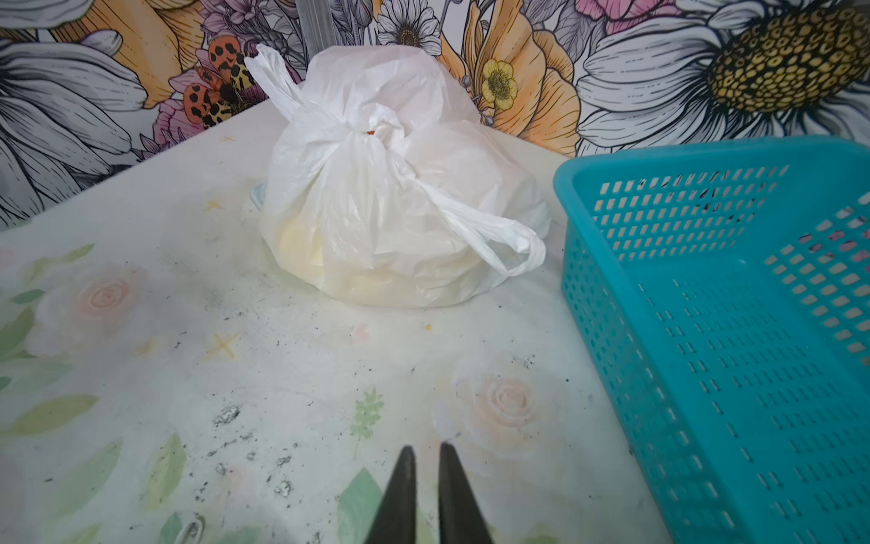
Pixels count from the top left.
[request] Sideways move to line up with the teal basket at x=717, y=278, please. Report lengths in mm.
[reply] I'd say 288 mm to the right.
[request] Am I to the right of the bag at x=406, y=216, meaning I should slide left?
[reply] Yes.
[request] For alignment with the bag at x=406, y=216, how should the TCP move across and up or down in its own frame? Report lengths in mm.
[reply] Move the gripper 12 mm to the left and 32 mm up.
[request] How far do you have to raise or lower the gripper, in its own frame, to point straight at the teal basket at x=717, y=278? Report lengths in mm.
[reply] It's 38 mm down in the gripper's frame.
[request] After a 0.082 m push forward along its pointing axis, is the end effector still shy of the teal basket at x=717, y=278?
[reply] Yes.
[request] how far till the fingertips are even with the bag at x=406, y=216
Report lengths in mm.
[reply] 156 mm in the pointing direction.
